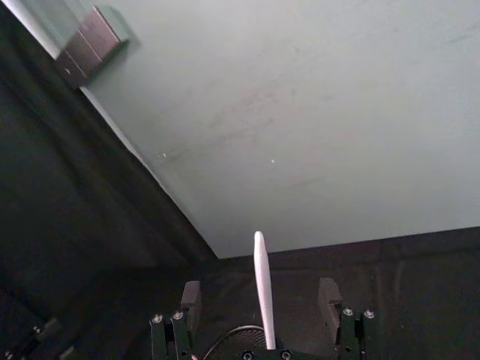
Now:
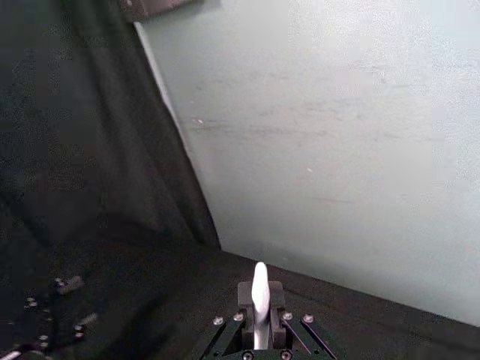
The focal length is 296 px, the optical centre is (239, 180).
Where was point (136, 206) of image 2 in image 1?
[130, 256]
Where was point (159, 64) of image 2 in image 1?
[112, 117]
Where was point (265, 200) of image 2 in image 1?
[249, 208]
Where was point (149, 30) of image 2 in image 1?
[94, 89]
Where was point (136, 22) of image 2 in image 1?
[81, 87]
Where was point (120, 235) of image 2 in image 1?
[114, 284]
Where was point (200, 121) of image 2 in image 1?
[164, 154]
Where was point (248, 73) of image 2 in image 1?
[185, 92]
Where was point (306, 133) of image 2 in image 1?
[255, 127]
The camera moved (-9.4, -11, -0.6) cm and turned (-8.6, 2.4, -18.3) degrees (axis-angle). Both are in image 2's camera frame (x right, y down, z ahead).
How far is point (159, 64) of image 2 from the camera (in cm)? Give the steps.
In image 1: (112, 117)
Lens distortion: small
With the camera's turn undone = (112, 117) rotated by (8.6, -2.4, 18.3) degrees = (125, 25)
Shift in y = 25 - 64 = -39 px
Pixels from centre = 25 - 180 = -155 px
Depth = (focal length * move down - pixels from centre * move ahead) / shift = (296 * (-11) - (-155) * (-0.6)) / (-39) = (-3256 - 93) / (-39) = -3349 / (-39) = 85.9 cm
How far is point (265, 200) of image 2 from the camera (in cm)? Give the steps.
In image 1: (249, 208)
Lens distortion: small
With the camera's turn undone = (249, 208) rotated by (8.6, -2.4, 18.3) degrees = (235, 164)
Shift in y = 164 - 200 = -36 px
Pixels from centre = 164 - 180 = -16 px
Depth = (focal length * move down - pixels from centre * move ahead) / shift = (296 * (-11) - (-16) * (-0.6)) / (-36) = (-3256 - 9.6) / (-36) = -3265.6 / (-36) = 90.7 cm
